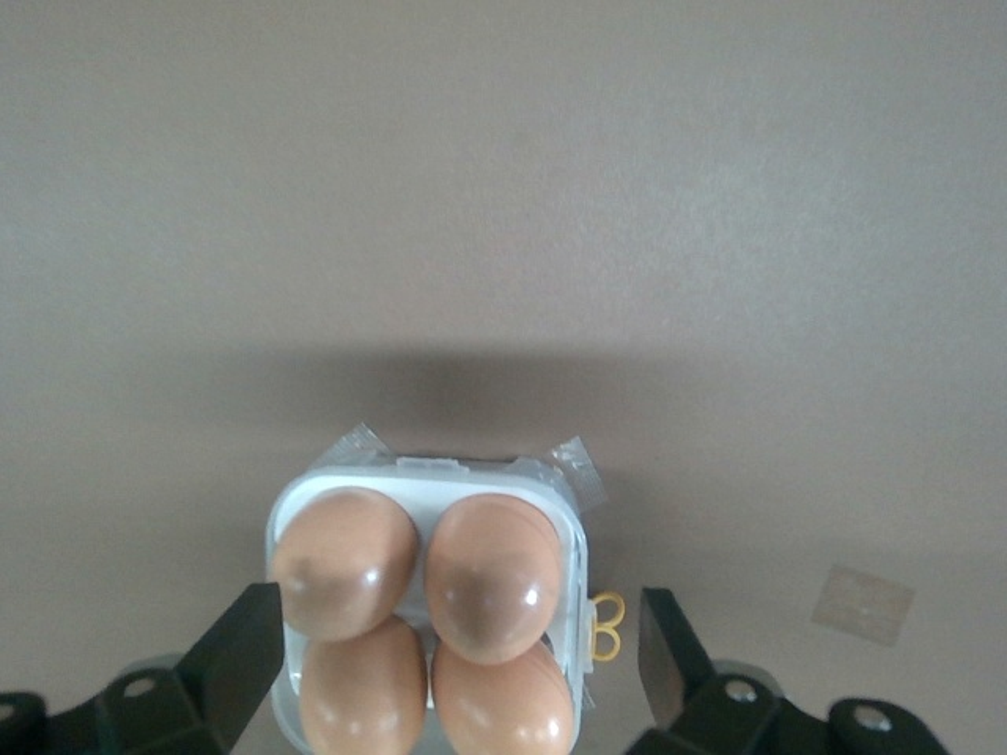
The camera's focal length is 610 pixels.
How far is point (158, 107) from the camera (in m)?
0.220
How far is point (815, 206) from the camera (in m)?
0.199
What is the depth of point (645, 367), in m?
0.211
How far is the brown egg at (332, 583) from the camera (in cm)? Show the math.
Physical size ≈ 4.5 cm
Edges: (307, 635), (378, 493)
Size in pixels = √((378 - 307)² + (635 - 493)²) = 159 px
Distance from the camera = focal length × physical size / size in pixels = 610 × 4.5 / 159 = 17.3 cm
